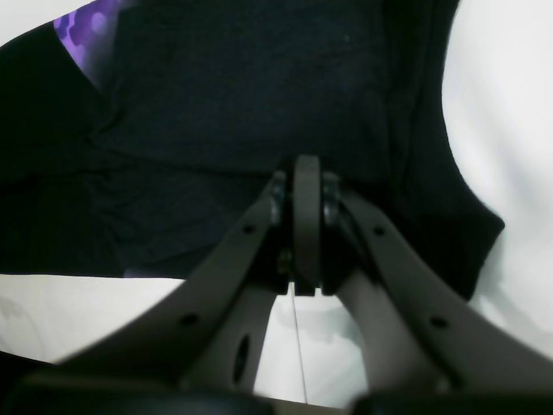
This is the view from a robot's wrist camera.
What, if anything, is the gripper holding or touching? The gripper's tips are over the dark fabric, but it isn't clear whether they are touching it.
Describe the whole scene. A dark gripper reaches up from the bottom of the view toward a large piece of black fabric, which looks like a garment. The fabric lies wrinkled on a white surface and has a patch of purple with lighter spots near the top left. A dark area is visible beyond the edge of the white surface at the bottom left.
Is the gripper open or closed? The gripper looks closed, with its fingers together.
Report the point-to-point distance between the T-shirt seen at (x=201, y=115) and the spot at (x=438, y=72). It's about 138 millimeters.
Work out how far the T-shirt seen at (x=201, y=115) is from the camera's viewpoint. About 200 millimeters from the camera.
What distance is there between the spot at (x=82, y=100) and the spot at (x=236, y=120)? 149 millimeters or so.
